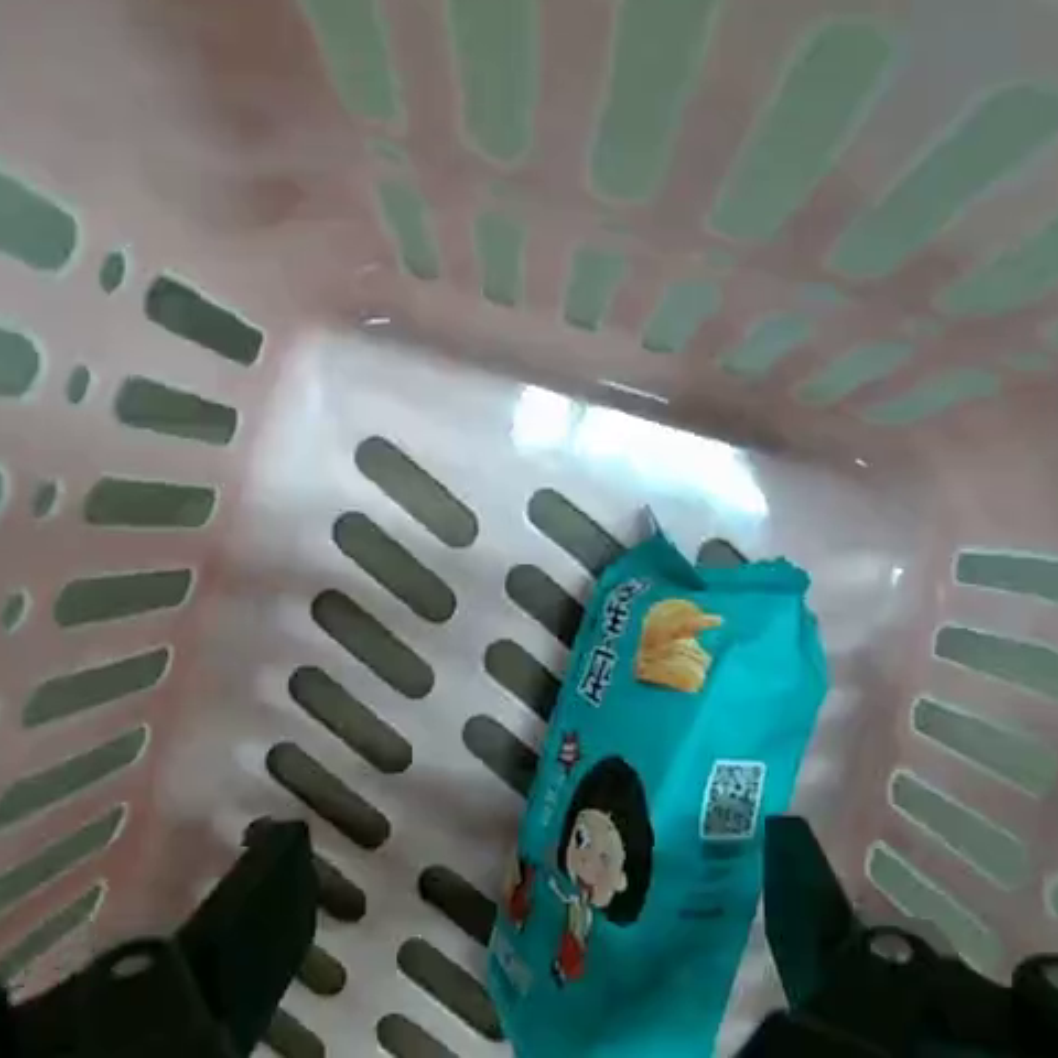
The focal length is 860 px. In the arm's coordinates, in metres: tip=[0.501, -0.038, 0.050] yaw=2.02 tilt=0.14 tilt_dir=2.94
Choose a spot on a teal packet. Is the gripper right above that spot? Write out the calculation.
Teal packet: pixel (679, 732)
Where the gripper would land: (542, 796)
Offset right in the image ≈ 0.023 m
Offset up in the image ≈ 0.020 m
Image right, in the arm's axes = (cos(yaw), sin(yaw)) = (cos(2.02), sin(2.02)) = (-0.434, 0.901)
Image up, in the arm's axes = (-sin(yaw), cos(yaw)) = (-0.901, -0.434)
Move = offset right × image right + offset up × image up = 0.023 × (-0.434, 0.901) + 0.020 × (-0.901, -0.434) = (-0.028, 0.012) m
Target = tip + move = (0.501, -0.038) + (-0.028, 0.012) = (0.473, -0.026) m
Length of the move = √((-0.028)² + 0.012²) = 0.030 m
Lined up (within 0.02 m)? 0.030 ≥ 0.02, so no
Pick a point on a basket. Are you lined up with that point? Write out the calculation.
Basket: pixel (316, 325)
Where the gripper would land: (542, 796)
Offset right in the image ≈ -0.048 m
Offset up in the image ≈ 0.101 m
Image right, in the arm's axes = (cos(yaw), sin(yaw)) = (cos(2.02), sin(2.02)) = (-0.434, 0.901)
Image up, in the arm's axes = (-sin(yaw), cos(yaw)) = (-0.901, -0.434)
Move = offset right × image right + offset up × image up = -0.048 × (-0.434, 0.901) + 0.101 × (-0.901, -0.434) = (-0.070, -0.087) m
Target = tip + move = (0.501, -0.038) + (-0.070, -0.087) = (0.431, -0.125) m
Length of the move = √((-0.070)² + (-0.087)²) = 0.112 m
Lined up (within 0.02 m)? 0.112 ≥ 0.02, so no
